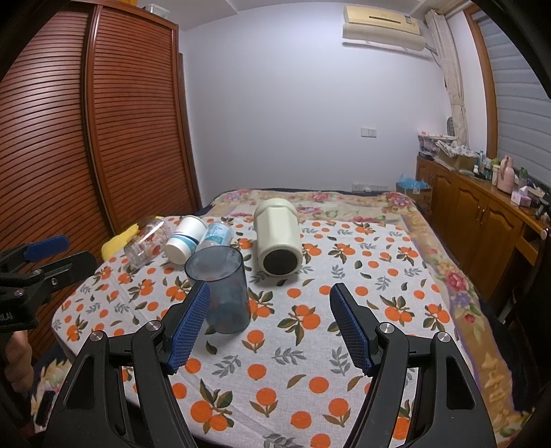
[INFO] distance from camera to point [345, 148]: 78.7 in
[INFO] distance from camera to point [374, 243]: 15.8 in
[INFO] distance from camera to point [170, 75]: 39.4 in
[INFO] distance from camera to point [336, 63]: 62.2 in
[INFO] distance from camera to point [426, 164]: 63.9 in
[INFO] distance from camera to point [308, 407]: 6.0 in
